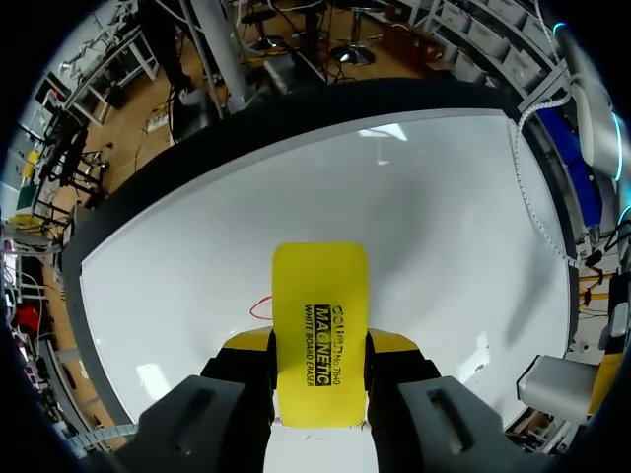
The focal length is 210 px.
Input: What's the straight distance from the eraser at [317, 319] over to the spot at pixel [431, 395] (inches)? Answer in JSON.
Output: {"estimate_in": 2.5}
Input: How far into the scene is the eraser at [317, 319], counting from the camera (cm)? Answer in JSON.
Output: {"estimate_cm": 9.6}
